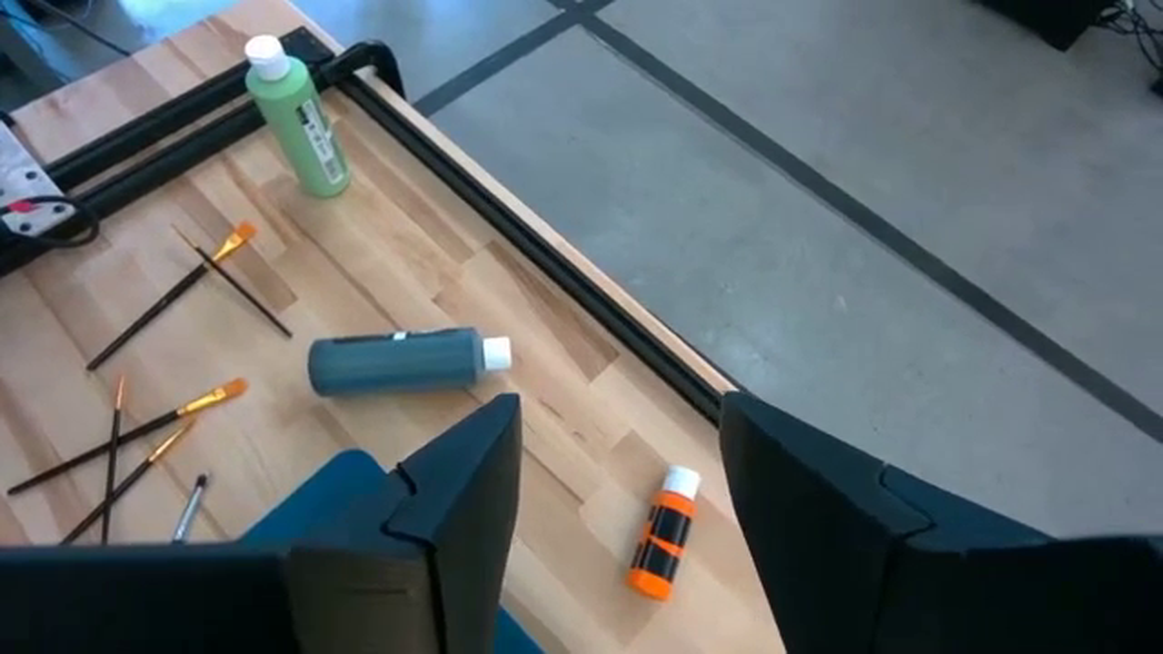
Turn the image a quarter turn counterclockwise. Which of the orange-and-black paint bottle @ (673, 511) or the green bottle @ (280, 84) would then be further left?
the green bottle

To crop the green bottle @ (280, 84) out of this picture while leaving the orange-and-black paint bottle @ (673, 511) in, which edge, left or right, should the crop come from?
left

Which side of the green bottle @ (280, 84), right or left as the camera sees it, would you poke so that it slides closer to the orange-and-black paint bottle @ (673, 511)?
left

If a banner gradually covered the image from the bottom up, which of the green bottle @ (280, 84) or the orange-and-black paint bottle @ (673, 511) would be hidden first?
the orange-and-black paint bottle

